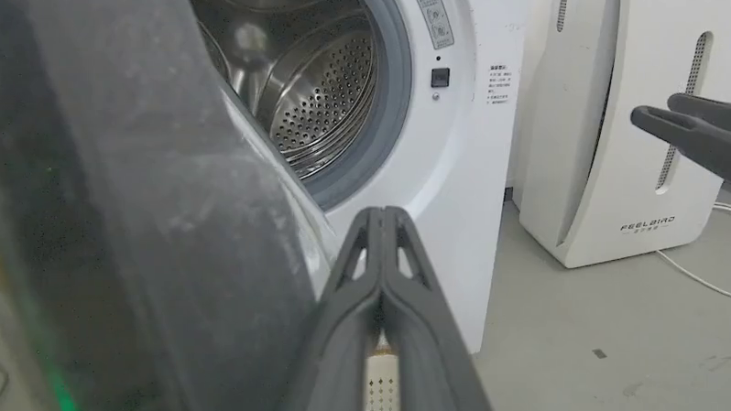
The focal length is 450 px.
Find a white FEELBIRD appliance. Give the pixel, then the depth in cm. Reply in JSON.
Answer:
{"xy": [652, 58], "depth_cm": 72.6}

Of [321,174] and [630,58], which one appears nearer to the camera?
[321,174]

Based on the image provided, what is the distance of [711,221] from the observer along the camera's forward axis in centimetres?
111.5

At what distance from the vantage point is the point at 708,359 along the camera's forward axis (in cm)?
73.2

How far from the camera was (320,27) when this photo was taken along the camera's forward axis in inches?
31.52

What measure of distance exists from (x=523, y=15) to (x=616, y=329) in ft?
2.043

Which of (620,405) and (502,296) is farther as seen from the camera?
(502,296)

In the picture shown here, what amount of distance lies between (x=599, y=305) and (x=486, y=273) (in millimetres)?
367

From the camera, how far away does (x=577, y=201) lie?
90.6cm

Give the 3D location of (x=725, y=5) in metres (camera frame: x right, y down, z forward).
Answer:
(0.614, -0.343, 0.702)

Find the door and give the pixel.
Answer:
[113,196]

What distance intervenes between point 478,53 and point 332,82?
402mm

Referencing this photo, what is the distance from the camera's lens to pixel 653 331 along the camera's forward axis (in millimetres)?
797

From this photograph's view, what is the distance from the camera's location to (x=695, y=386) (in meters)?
0.689

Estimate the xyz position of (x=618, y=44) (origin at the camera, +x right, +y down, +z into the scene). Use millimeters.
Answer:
(425, -272, 718)

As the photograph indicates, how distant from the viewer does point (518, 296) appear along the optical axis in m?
0.906

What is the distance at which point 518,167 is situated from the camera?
1177 millimetres

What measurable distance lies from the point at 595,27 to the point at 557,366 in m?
0.586

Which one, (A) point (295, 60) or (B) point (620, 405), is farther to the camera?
(A) point (295, 60)
